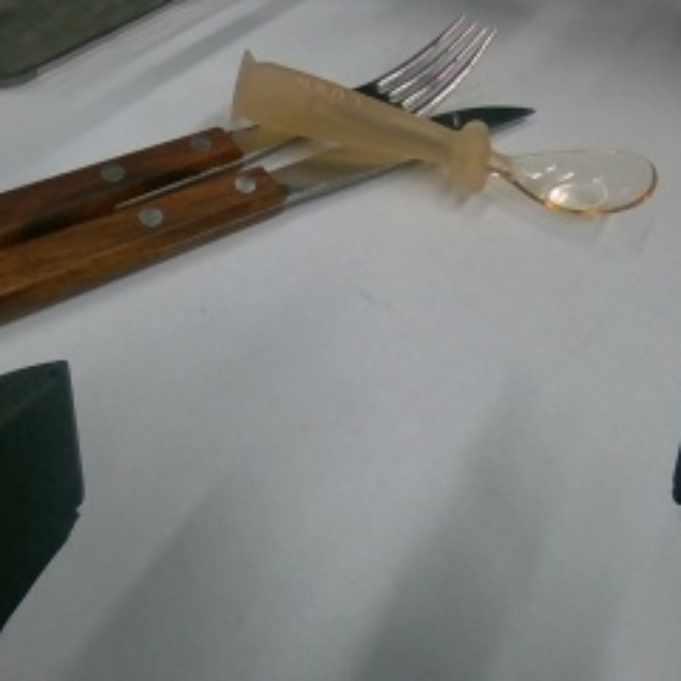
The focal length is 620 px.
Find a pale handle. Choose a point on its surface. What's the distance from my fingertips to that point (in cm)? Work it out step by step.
Where the fingertips would meet: at (373, 382), depth: about 11.4 cm
Pale handle: at (288, 100), depth: about 17.7 cm
Ahead = object depth - fingertip depth = 17.7 - 11.4 = 6.3 cm
Right of the fingertips: about -1.9 cm
Down from the fingertips: about -7.7 cm
Straight-line distance = sqrt(ahead^2 + right^2 + down^2) = sqrt(6.3^2 + (-1.9)^2 + (-7.7)^2) = 10.1 cm
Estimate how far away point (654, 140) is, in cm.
22.6
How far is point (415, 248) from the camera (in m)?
0.17
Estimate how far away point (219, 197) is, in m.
0.16
